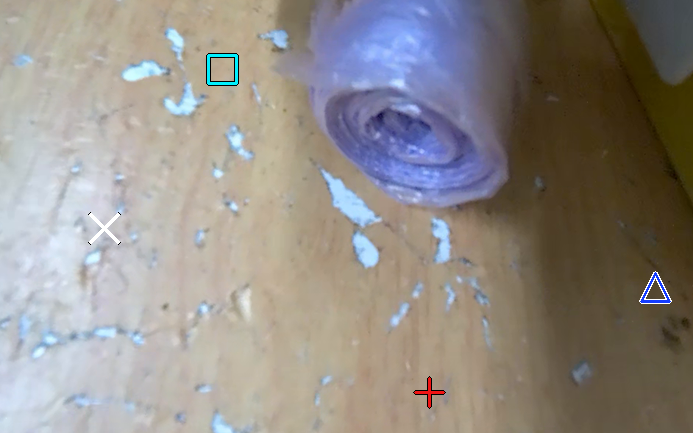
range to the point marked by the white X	94 millimetres
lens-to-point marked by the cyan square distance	108 millimetres
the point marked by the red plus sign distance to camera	86 millimetres
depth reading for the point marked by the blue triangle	94 millimetres
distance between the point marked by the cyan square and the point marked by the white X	39 millimetres
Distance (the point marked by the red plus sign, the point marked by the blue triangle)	49 millimetres
